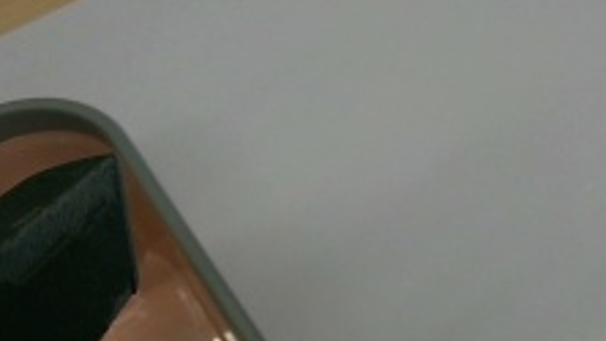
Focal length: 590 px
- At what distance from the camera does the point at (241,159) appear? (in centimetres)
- Approximately 28.4 centimetres.
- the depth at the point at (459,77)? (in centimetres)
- About 29.8 centimetres from the camera.
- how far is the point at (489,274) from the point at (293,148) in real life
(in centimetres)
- The distance is about 10.8 centimetres.
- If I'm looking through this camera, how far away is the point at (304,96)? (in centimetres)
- It's roughly 30.2 centimetres from the lens.
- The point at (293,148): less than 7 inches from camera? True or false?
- false
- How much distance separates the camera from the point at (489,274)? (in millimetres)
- Its depth is about 235 millimetres.
